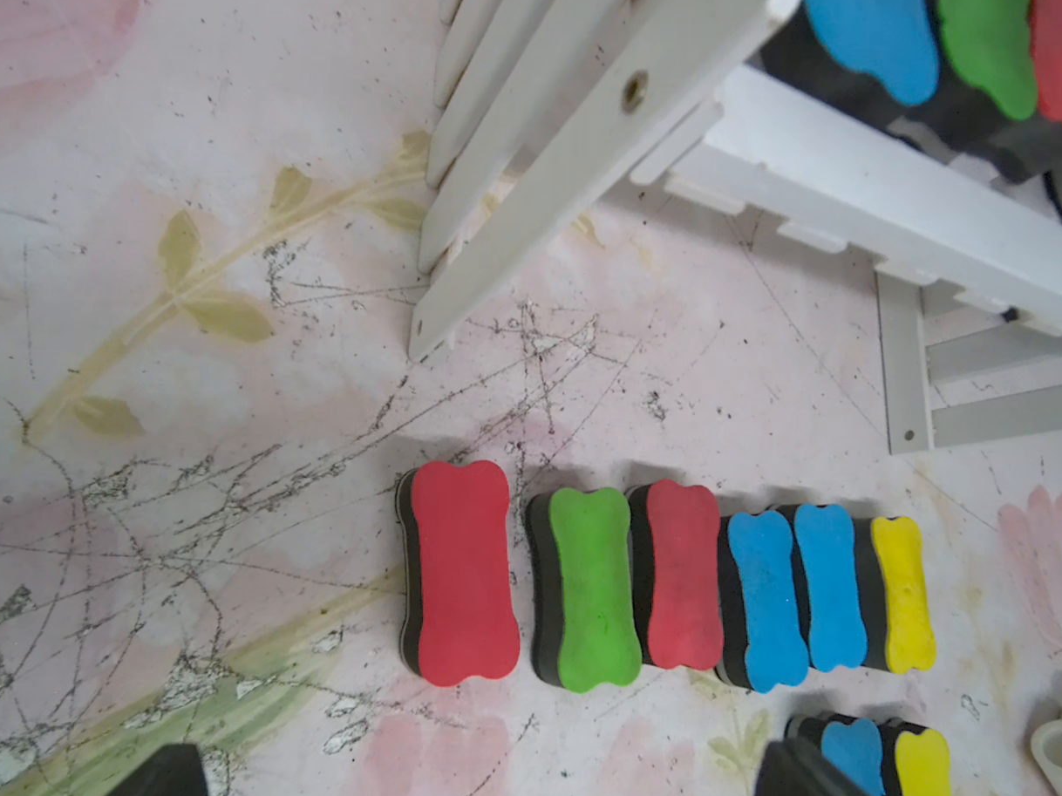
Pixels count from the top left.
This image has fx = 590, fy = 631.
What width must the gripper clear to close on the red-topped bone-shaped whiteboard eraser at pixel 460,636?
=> approx. 3.6 cm
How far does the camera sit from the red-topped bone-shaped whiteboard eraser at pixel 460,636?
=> approx. 20.1 cm
